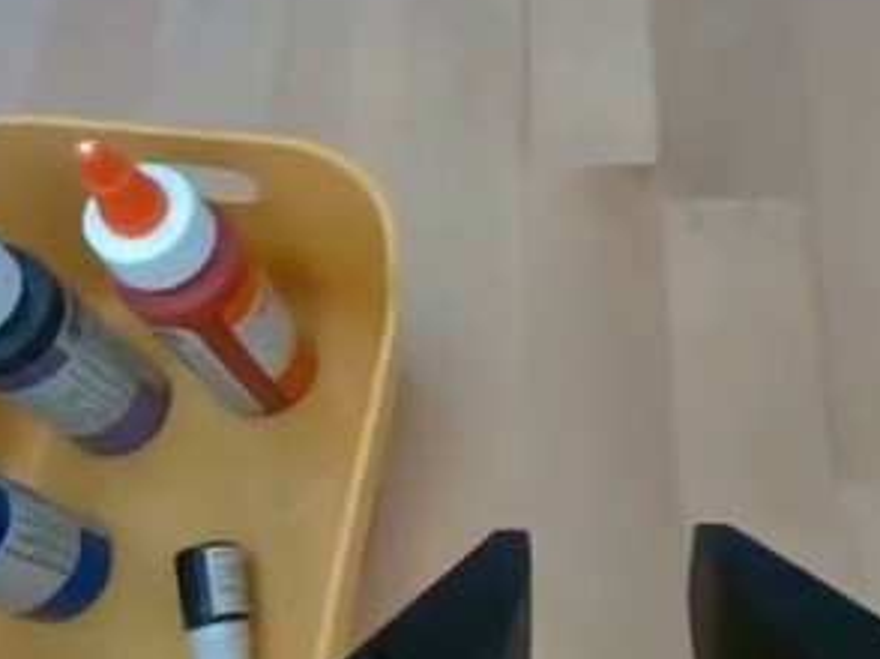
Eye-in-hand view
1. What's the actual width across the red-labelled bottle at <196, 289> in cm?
3.1 cm, roughly.
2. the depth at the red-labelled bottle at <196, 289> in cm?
24.0 cm, roughly.
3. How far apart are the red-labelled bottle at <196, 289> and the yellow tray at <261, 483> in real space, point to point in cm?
It's about 8.4 cm.
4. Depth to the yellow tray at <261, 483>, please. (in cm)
30.4 cm from the camera.
